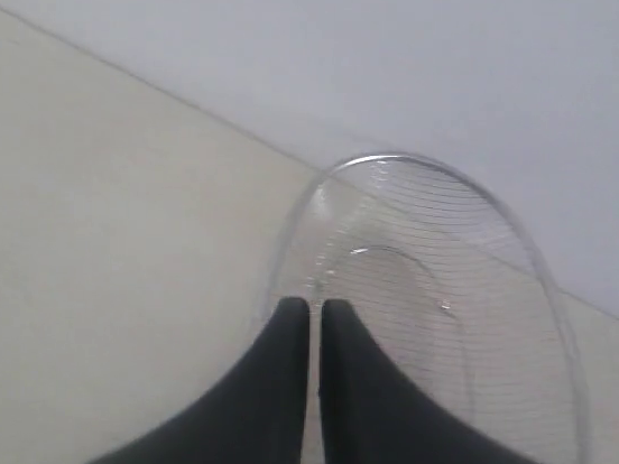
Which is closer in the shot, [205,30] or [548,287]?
[205,30]

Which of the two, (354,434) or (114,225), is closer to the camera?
(354,434)

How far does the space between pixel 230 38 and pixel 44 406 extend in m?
0.250

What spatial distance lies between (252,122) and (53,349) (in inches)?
8.57

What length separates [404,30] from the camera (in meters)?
0.320

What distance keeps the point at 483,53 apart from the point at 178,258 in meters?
0.238

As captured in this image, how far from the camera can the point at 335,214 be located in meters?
0.433

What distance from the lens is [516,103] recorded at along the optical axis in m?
0.337

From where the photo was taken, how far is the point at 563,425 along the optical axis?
409mm

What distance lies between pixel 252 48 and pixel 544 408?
33.1cm

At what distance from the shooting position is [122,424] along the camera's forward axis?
0.326 metres

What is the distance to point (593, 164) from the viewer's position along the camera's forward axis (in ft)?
1.177

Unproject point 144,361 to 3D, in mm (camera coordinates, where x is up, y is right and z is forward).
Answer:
(-79, -101, 346)

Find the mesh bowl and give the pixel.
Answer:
[439, 303]

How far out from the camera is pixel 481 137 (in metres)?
0.368

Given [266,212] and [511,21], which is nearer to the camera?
[511,21]

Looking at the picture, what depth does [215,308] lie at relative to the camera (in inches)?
14.83

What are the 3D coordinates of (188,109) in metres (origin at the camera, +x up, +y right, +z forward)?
(0.101, -0.099, 0.455)
